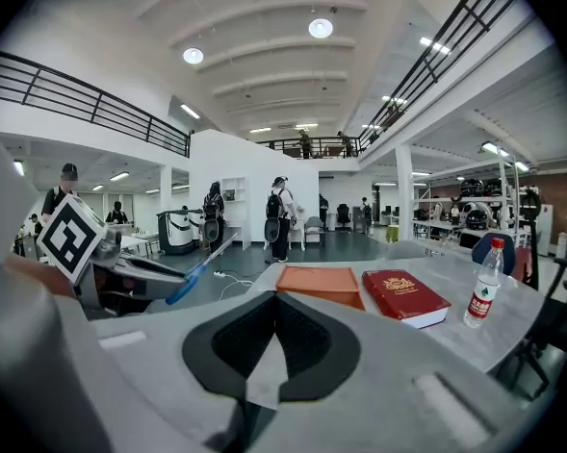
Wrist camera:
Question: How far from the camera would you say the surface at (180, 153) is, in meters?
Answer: 3.650 meters from the camera.

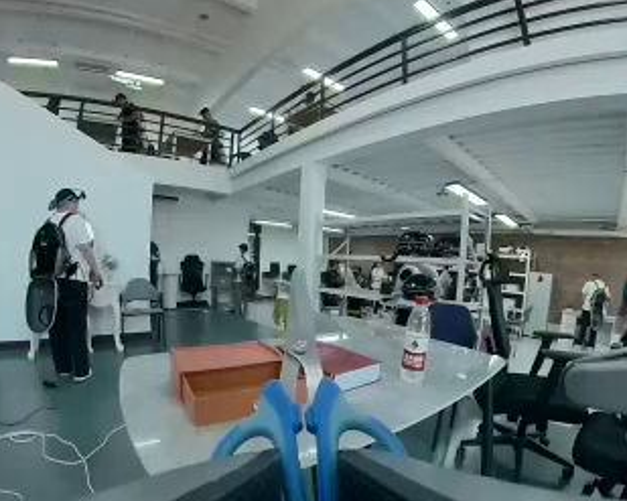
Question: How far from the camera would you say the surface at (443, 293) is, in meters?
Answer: 3.073 meters from the camera.

